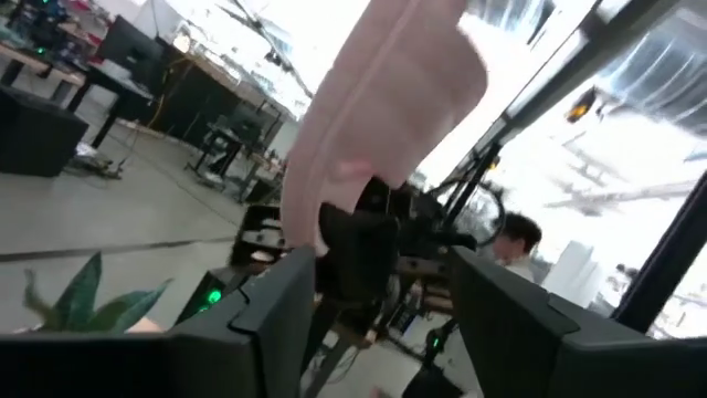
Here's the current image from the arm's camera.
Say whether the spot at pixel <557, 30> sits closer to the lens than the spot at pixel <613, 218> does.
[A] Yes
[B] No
A
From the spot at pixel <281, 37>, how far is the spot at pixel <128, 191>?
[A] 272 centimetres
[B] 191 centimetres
A
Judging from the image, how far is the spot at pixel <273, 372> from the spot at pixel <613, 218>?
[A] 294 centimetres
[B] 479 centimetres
B
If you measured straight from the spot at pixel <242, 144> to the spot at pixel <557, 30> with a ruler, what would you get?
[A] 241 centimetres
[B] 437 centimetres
B
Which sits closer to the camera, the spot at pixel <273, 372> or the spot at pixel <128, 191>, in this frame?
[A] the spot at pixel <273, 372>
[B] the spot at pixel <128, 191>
A
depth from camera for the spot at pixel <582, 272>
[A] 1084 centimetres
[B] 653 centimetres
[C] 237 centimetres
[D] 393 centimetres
D
